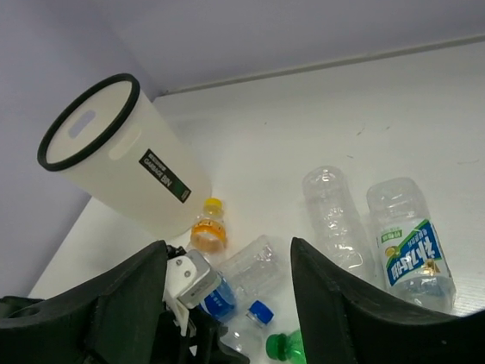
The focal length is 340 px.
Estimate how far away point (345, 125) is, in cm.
59.1
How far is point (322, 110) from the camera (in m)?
0.64
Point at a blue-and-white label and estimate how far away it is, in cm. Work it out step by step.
Position in the image: (409, 250)
Opposite edges: (383, 260), (439, 248)
Size in the image = sqrt((439 - 383)**2 + (260 - 248)**2) = 57 px
Actual size ~ 5.7 cm
Depth = focal length * actual size / size in the image = 340 * 5.7 / 57 = 34.0 cm
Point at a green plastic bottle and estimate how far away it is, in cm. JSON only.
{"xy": [283, 347], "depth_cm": 40.7}
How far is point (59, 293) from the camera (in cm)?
71.0
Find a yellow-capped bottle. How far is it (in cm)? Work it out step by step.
Position in the image: (208, 235)
Opposite edges: (191, 230), (225, 230)
Size in the image = 225 - 191 = 34 px
Actual size ~ 5.4 cm
Depth = focal length * actual size / size in the image = 340 * 5.4 / 34 = 54.0 cm
